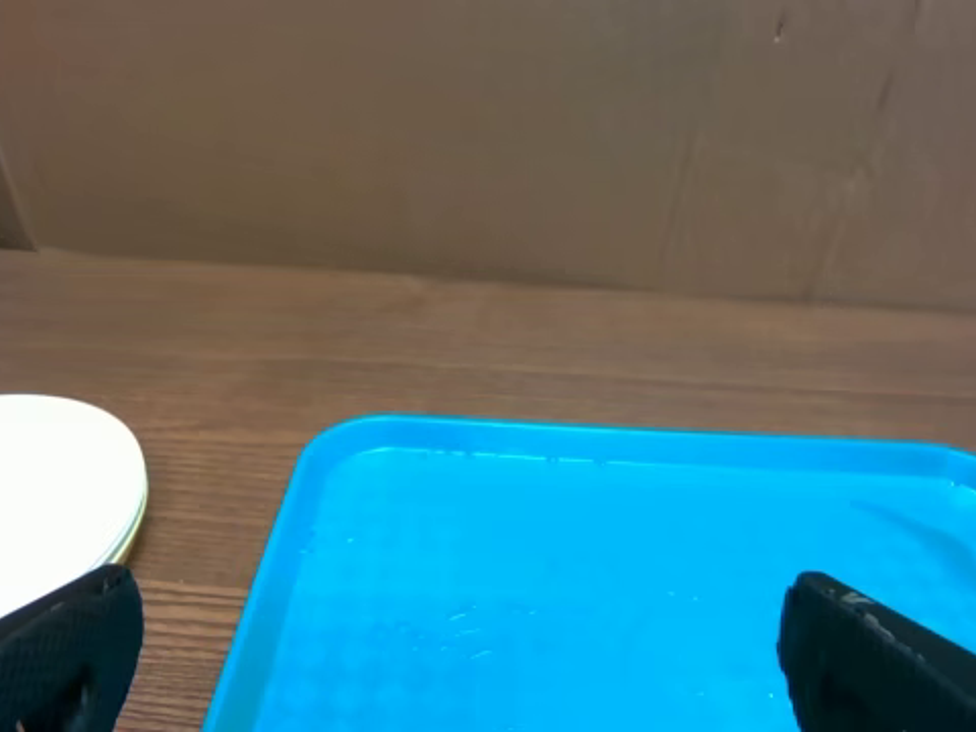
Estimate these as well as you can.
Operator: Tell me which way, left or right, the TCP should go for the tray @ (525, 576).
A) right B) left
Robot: A
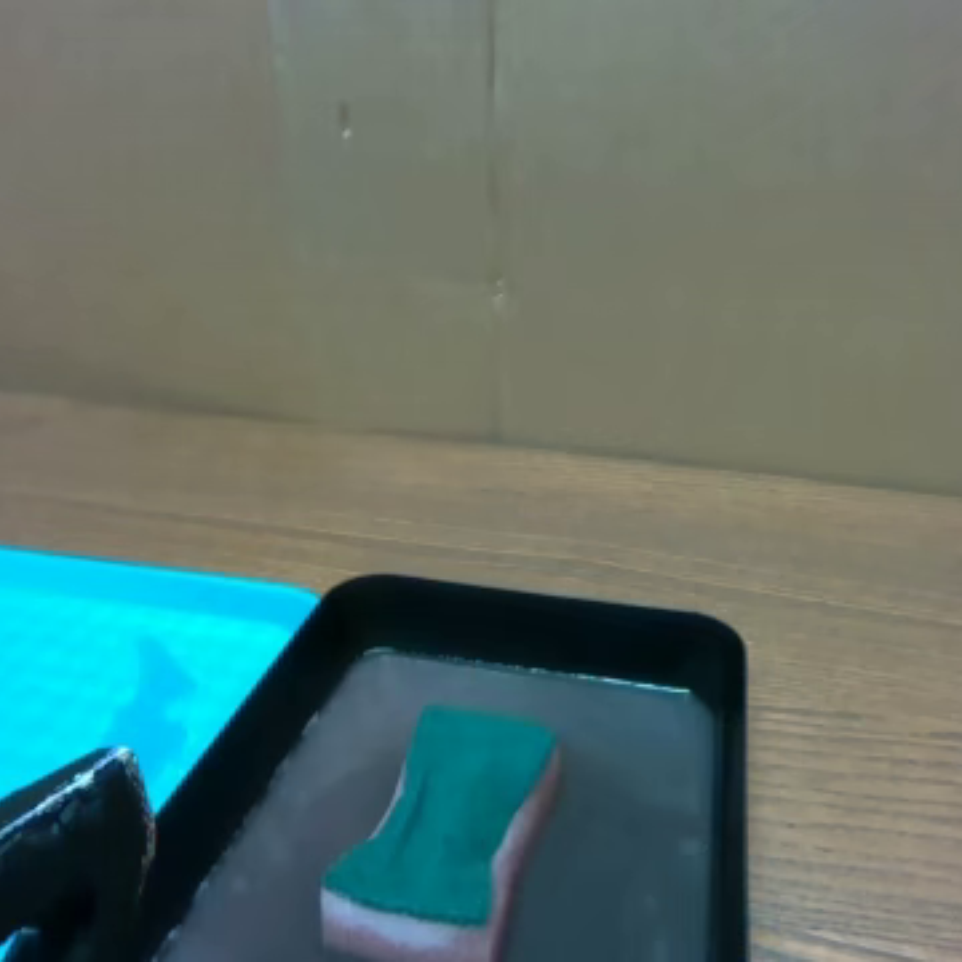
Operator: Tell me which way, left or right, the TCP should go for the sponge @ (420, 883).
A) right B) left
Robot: B
